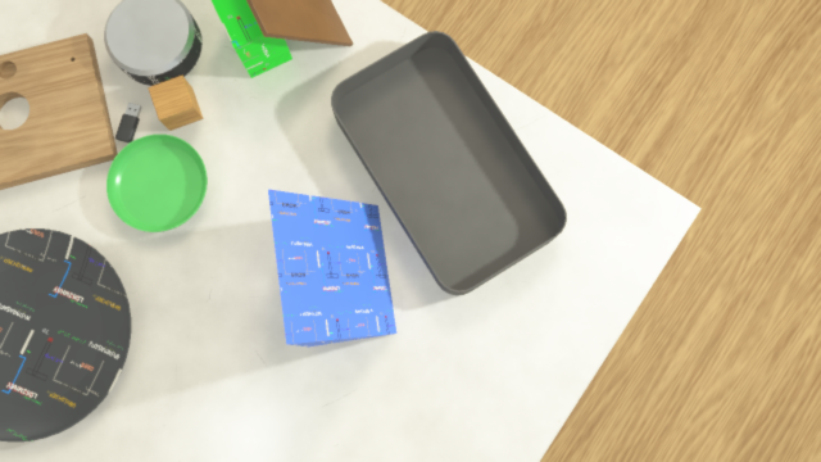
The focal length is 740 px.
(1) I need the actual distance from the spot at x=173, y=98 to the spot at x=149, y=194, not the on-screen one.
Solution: 0.093 m
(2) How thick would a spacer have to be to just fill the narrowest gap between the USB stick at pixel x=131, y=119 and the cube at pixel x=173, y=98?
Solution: 0.018 m
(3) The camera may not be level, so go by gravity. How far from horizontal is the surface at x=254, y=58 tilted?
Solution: 90 degrees
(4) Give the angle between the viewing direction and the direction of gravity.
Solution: 10 degrees
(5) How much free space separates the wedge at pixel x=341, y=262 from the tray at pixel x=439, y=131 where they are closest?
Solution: 0.008 m
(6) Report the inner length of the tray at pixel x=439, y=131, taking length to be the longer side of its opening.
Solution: 0.222 m
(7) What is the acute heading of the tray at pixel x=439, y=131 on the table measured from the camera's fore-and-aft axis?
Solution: 31 degrees
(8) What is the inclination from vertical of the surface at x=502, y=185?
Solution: 90 degrees
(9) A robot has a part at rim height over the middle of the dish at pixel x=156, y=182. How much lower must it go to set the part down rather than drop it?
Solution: 0.012 m
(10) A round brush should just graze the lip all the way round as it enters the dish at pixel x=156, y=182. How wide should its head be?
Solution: 0.091 m
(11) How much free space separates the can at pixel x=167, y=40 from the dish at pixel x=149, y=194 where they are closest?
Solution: 0.052 m
